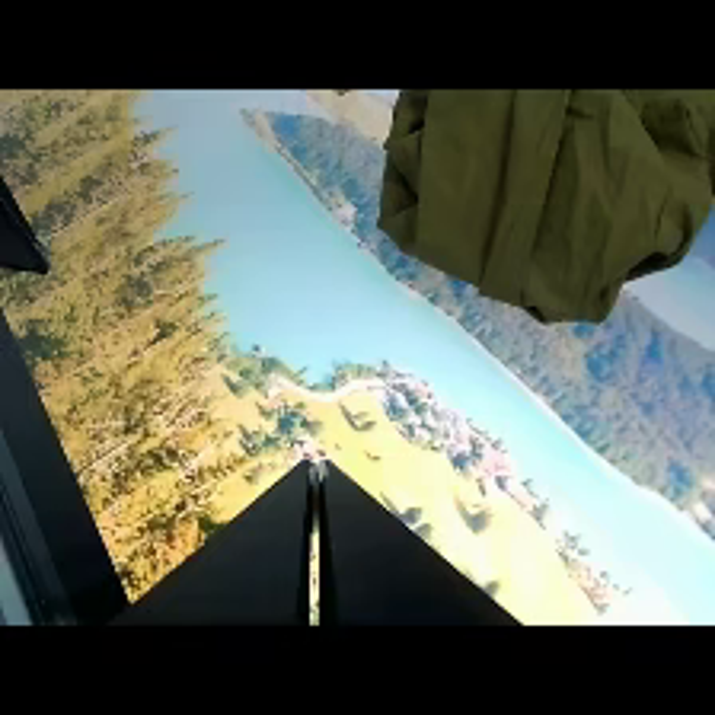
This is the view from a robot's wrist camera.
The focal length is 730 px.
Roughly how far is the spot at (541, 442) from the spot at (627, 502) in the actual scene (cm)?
6.8 centimetres

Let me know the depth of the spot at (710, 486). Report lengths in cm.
48.9 centimetres

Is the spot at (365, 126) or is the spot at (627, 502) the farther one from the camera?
the spot at (365, 126)

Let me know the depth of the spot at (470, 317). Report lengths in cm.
56.7 centimetres

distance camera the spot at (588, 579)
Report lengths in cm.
46.5 centimetres

